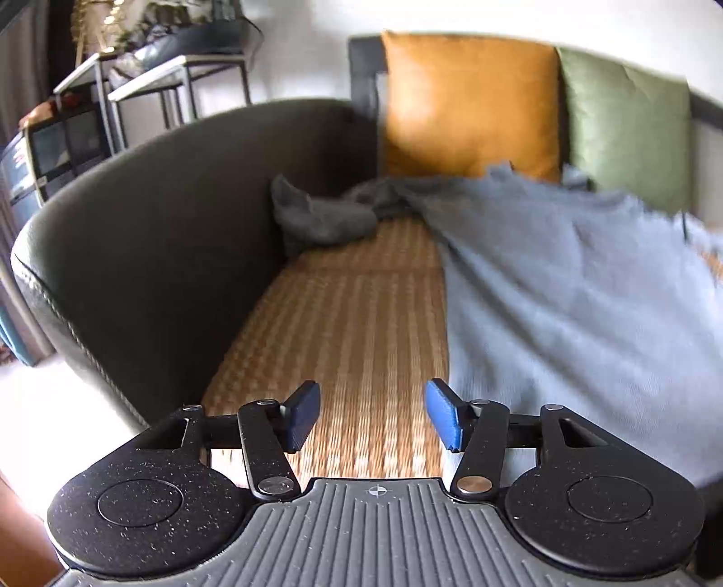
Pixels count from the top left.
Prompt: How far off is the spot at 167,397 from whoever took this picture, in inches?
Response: Close to 10.0 inches.

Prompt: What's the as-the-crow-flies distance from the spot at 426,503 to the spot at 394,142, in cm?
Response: Estimated: 76.2 centimeters.

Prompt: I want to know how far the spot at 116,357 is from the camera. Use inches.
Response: Roughly 8.1 inches.

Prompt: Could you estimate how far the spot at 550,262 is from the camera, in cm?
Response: Somewhere near 37.2 centimeters.

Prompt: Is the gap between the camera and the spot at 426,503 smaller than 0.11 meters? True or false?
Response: True

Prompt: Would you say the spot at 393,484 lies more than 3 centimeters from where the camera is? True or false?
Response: True

